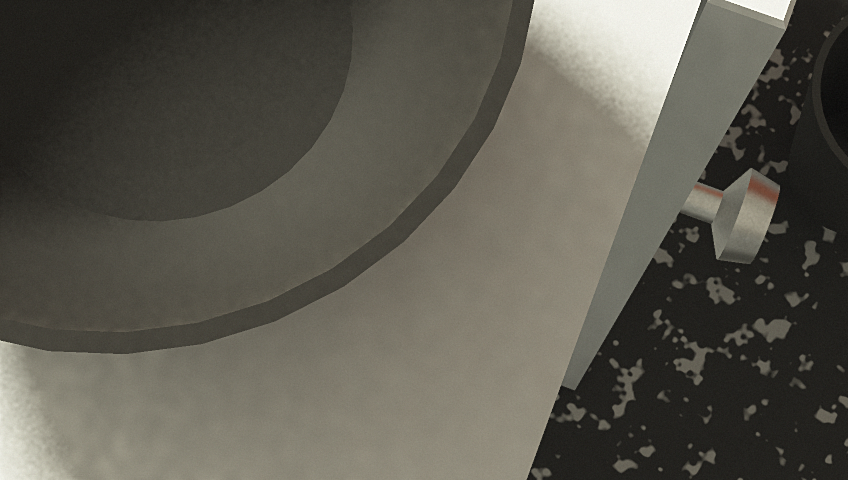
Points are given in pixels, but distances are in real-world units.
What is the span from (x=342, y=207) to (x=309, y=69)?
2.9cm

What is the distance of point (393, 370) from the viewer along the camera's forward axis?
0.254 metres

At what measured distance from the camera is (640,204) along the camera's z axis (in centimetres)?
38.5

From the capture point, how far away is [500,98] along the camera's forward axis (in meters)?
0.225

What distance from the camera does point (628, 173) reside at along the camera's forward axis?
0.262m

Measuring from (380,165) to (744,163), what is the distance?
434mm

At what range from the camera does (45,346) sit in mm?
216

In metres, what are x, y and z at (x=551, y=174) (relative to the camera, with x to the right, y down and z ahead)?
(0.021, -0.011, 0.262)

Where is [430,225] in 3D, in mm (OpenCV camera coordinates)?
(1, -2, 260)

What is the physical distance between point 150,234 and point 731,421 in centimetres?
41.8

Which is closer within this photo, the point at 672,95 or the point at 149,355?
the point at 149,355

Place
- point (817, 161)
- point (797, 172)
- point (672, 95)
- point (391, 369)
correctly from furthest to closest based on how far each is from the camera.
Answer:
point (797, 172)
point (817, 161)
point (672, 95)
point (391, 369)

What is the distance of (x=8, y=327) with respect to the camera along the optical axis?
0.710 ft

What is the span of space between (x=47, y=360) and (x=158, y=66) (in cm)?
5.1

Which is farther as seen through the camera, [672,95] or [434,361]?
[672,95]

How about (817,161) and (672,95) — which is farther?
(817,161)

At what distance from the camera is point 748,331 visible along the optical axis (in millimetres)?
640

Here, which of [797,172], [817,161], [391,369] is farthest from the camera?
[797,172]

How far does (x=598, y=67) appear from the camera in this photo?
0.267m

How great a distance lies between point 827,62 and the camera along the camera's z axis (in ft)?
1.930

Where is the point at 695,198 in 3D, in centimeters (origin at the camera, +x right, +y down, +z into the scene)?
(7.6, -1.2, 45.3)

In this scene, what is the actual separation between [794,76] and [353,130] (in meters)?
0.446

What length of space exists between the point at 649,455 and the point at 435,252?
0.388m
